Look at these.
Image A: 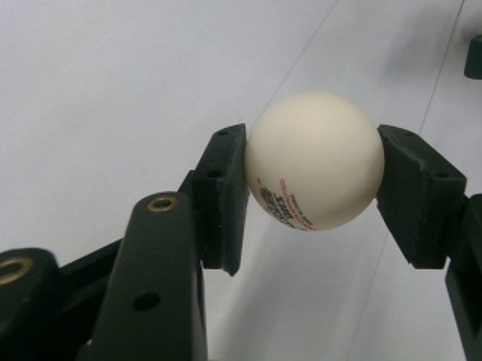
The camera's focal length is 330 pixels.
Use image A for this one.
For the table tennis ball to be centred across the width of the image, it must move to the left.
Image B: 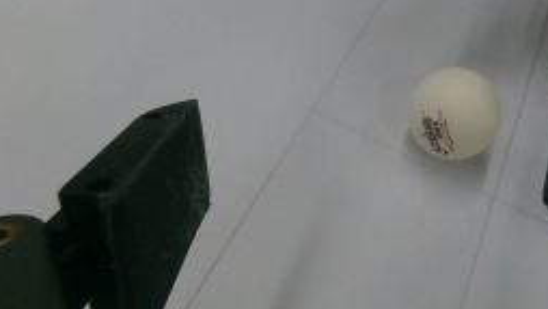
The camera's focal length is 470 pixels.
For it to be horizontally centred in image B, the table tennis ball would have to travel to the left.
